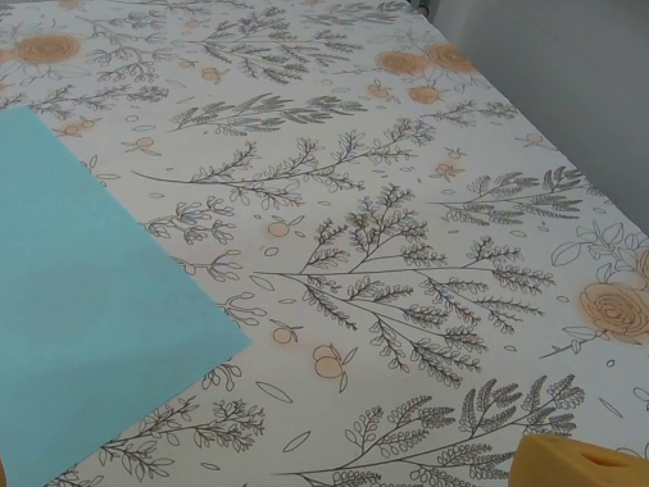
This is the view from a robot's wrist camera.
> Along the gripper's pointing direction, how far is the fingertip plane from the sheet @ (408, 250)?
Estimated 0.131m.
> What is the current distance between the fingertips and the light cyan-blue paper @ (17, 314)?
Around 0.131m, I'd say.
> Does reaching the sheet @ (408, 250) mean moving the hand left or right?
Right, as far as I can tell.
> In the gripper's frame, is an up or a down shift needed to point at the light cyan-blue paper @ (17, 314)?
You'd move down.
